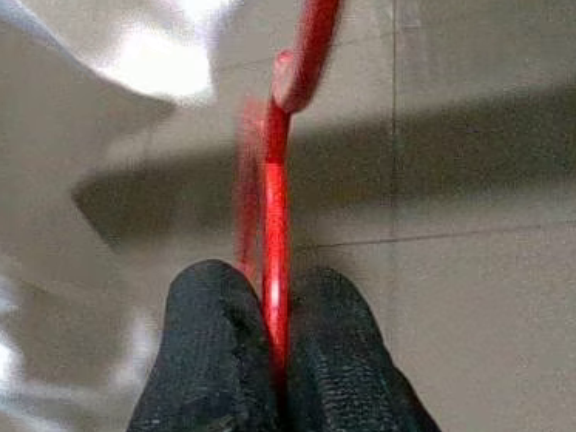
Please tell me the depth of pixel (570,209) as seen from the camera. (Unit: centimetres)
About 96.4 centimetres
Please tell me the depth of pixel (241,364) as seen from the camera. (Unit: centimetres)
About 6.4 centimetres
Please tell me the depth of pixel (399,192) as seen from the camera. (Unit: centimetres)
About 105.9 centimetres
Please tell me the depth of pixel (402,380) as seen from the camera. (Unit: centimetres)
About 7.1 centimetres
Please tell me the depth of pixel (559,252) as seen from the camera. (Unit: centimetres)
About 93.4 centimetres
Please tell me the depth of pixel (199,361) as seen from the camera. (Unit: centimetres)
About 6.4 centimetres
